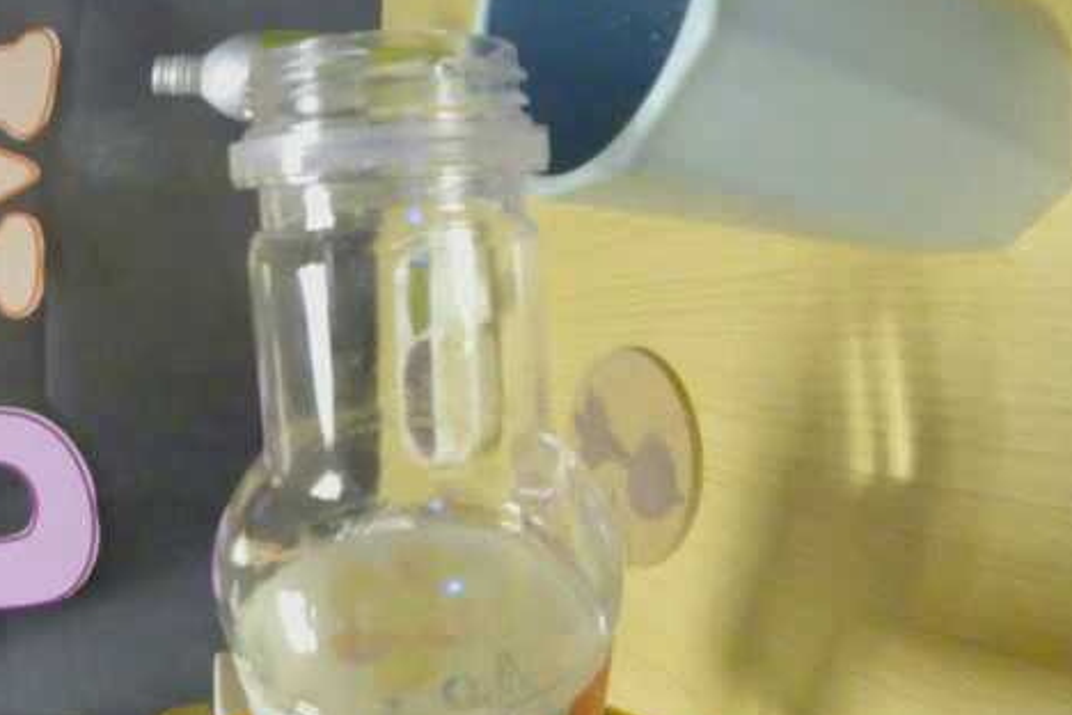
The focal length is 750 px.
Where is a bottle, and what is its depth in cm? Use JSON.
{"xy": [413, 541], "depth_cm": 9.5}
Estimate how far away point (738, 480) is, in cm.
21.6
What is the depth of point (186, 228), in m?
0.68
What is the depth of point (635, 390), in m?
0.26
